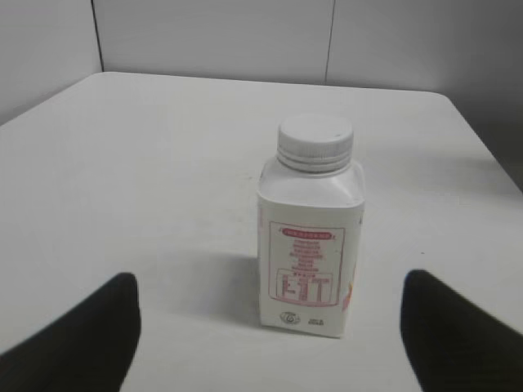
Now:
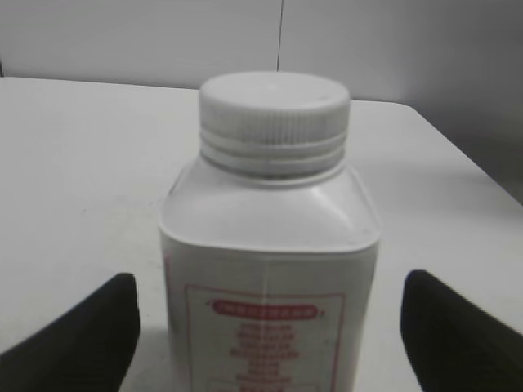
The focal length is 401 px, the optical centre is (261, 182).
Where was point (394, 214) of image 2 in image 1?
[408, 190]
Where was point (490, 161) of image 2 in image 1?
[520, 144]
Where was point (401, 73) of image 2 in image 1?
[438, 65]
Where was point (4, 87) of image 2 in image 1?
[108, 80]
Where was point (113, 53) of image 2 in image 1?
[191, 50]
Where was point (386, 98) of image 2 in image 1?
[424, 87]
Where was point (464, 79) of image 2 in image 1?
[497, 71]
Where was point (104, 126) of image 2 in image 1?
[189, 115]
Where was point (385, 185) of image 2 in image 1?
[406, 168]
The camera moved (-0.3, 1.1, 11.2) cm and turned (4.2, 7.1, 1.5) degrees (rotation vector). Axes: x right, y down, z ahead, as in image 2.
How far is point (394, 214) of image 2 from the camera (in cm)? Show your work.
Same point in image 1: (408, 190)
Lens distortion: small
With the camera's turn undone = (408, 190) rotated by (-4.2, -7.1, -1.5) degrees = (355, 216)
Parallax in x = 355 - 394 = -39 px
Pixels from centre = 355 - 261 = 94 px
Depth = (focal length × move right - pixels from centre × move ahead) / parallax = (401 × (-0.3) - 94 × 11.2) / (-39) = (-120.3 - 1052.8) / (-39) = -1173.1 / (-39) = 30.1 cm
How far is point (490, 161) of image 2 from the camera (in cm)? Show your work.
Same point in image 1: (520, 144)
Lens distortion: small
With the camera's turn undone = (520, 144) rotated by (-4.2, -7.1, -1.5) degrees = (453, 169)
Parallax in x = 453 - 490 = -37 px
Pixels from centre = 453 - 261 = 192 px
Depth = (focal length × move right - pixels from centre × move ahead) / parallax = (401 × (-0.3) - 192 × 11.2) / (-37) = (-120.3 - 2150.4) / (-37) = -2270.7 / (-37) = 61.4 cm
